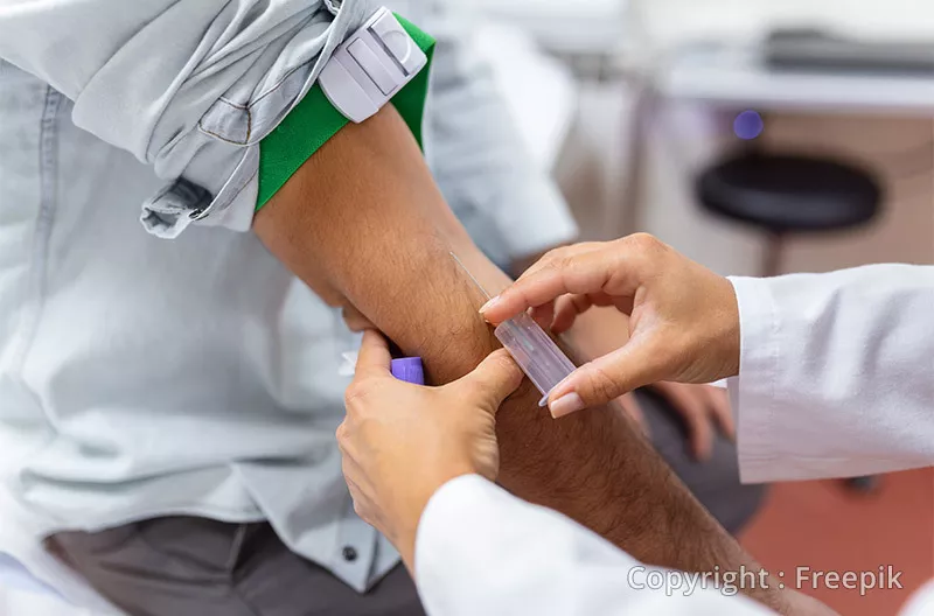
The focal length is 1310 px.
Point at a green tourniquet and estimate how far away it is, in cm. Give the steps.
Position in the image: (330, 120)
Endpoints: (260, 169), (433, 50)
Apparent size = sqrt((433 - 260)^2 + (169 - 50)^2) = 210 px
Actual size: about 11.3 cm
Distance from the camera = focal length * actual size / apparent size = 1310 * 11.3 / 210 = 70.5 cm
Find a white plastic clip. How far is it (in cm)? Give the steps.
Position in the image: (371, 67)
Endpoints: (335, 106), (404, 29)
Apparent size = sqrt((404 - 335)^2 + (106 - 29)^2) = 103 px
Actual size: about 5.5 cm
Distance from the camera = focal length * actual size / apparent size = 1310 * 5.5 / 103 = 70.0 cm
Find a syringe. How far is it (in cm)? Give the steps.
Position in the image: (529, 347)
Endpoints: (452, 252), (558, 383)
Apparent size = sqrt((558 - 452)^2 + (383 - 252)^2) = 169 px
Actual size: about 9.1 cm
Distance from the camera = focal length * actual size / apparent size = 1310 * 9.1 / 169 = 70.5 cm
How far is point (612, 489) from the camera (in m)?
0.773
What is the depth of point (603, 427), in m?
0.772
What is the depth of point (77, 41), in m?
0.657
